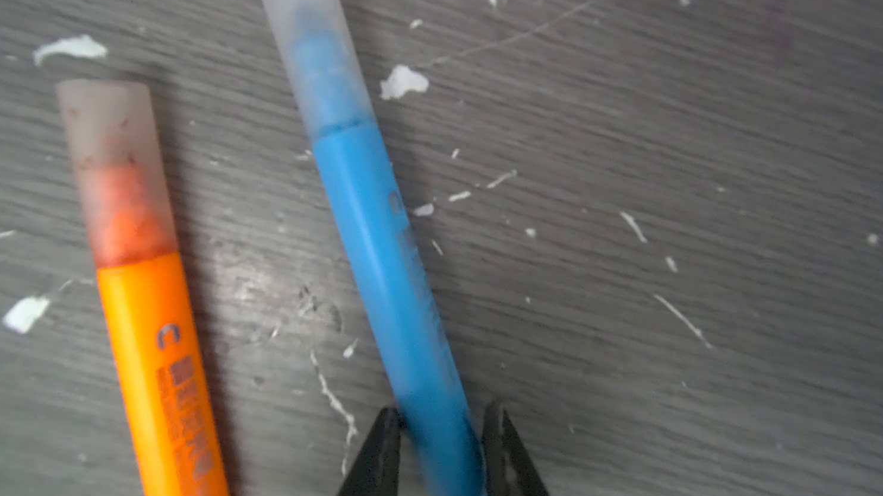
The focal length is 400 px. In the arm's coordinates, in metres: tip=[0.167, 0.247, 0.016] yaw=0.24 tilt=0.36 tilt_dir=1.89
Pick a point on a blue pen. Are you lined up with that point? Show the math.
Blue pen: pixel (389, 270)
Where the gripper would land: (443, 426)
Offset right in the image: about -0.011 m
Offset up in the image: about 0.038 m
Image right, in the arm's axes = (cos(yaw), sin(yaw)) = (cos(0.24), sin(0.24)) = (0.971, 0.238)
Image up, in the arm's axes = (-sin(yaw), cos(yaw)) = (-0.238, 0.971)
Move = offset right * image right + offset up * image up = -0.011 * (0.971, 0.238) + 0.038 * (-0.238, 0.971) = (-0.020, 0.034) m
Goal = tip + move = (0.167, 0.247) + (-0.020, 0.034) = (0.147, 0.281) m
Length of the move = sqrt((-0.020)^2 + 0.034^2) = 0.039 m
Lined up (within 0.02 m)? 0.039 >= 0.02, so no
